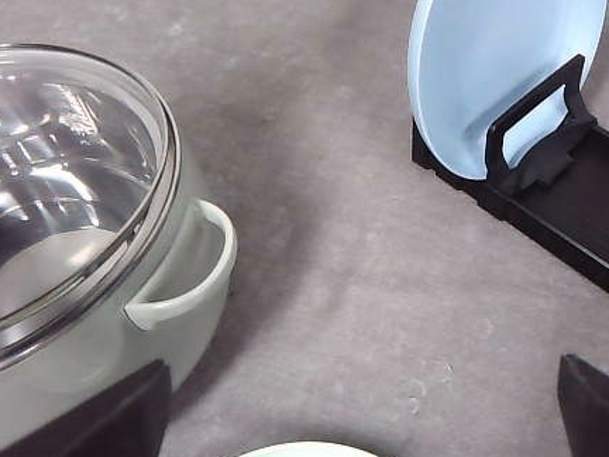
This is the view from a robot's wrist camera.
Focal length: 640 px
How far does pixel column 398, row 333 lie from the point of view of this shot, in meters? 0.427
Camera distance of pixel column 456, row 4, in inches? 15.9
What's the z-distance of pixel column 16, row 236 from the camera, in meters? 0.481
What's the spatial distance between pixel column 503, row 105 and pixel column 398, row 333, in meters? 0.191
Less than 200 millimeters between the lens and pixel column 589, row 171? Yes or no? No
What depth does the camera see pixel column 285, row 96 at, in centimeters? 58.0
